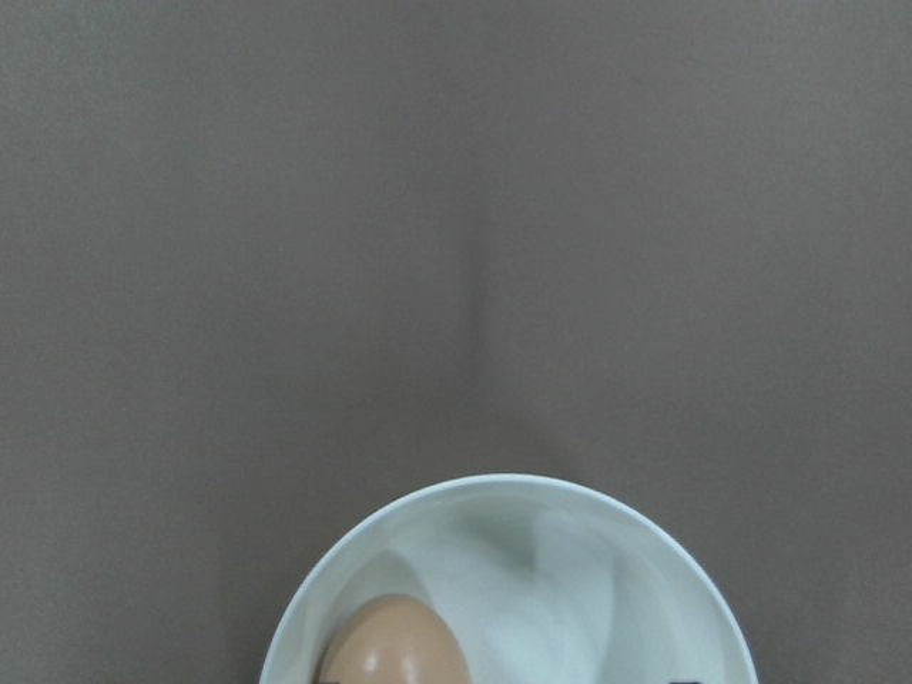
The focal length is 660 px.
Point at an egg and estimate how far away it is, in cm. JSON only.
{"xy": [394, 641], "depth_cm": 17.2}
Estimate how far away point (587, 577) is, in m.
0.20
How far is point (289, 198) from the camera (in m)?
0.21
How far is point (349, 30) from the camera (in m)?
0.22
